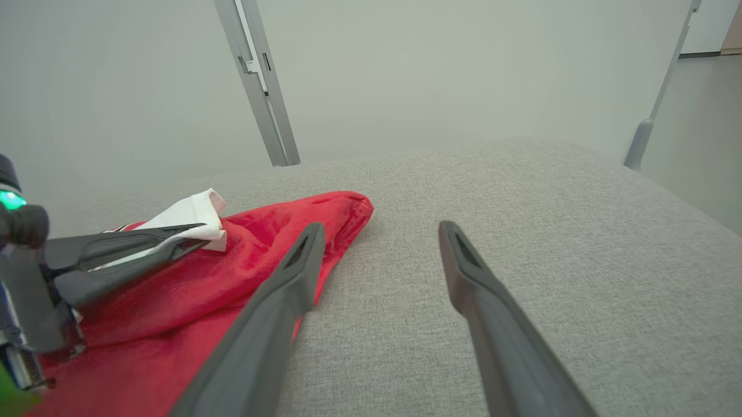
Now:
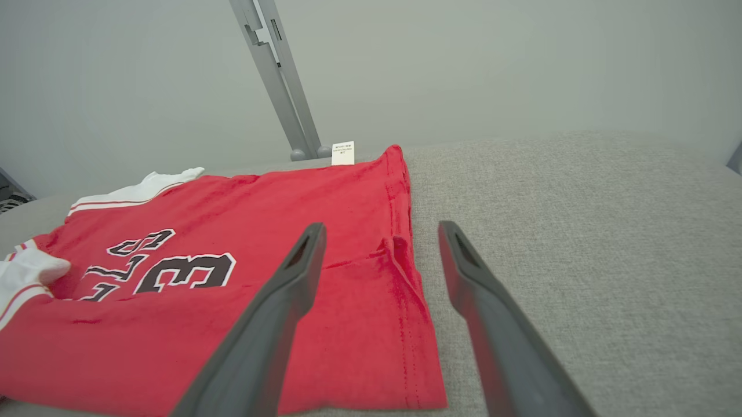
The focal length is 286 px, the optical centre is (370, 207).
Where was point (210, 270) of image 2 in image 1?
hidden
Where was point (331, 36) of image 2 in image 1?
[313, 70]
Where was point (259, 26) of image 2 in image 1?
[250, 58]
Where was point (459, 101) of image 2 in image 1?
[417, 124]
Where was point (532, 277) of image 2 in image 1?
[487, 210]
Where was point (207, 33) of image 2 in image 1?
[201, 62]
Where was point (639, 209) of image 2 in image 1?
[546, 175]
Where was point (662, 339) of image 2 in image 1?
[563, 231]
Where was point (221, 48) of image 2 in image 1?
[213, 75]
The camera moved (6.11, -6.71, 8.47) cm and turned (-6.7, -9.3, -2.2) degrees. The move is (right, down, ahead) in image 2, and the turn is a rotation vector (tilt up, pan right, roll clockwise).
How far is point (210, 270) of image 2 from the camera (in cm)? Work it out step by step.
In image 1: hidden, so can't triangulate
Estimated depth ≈ 22.5 cm
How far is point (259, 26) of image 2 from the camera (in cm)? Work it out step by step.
In image 1: (250, 58)
Lens distortion: small
Corrected for the turn = (250, 58) rotated by (6.7, 9.3, 2.2) degrees = (302, 18)
Shift in x = 302 − 259 = 43 px
Pixels from centre = 302 − 370 = -68 px
Depth = (focal length × move right − pixels from centre × move ahead) / shift = (286 × 6.11 − (-68) × 8.47) / 43 = (1747.46 − (-575.96)) / 43 = 2323.42 / 43 = 54.0 cm
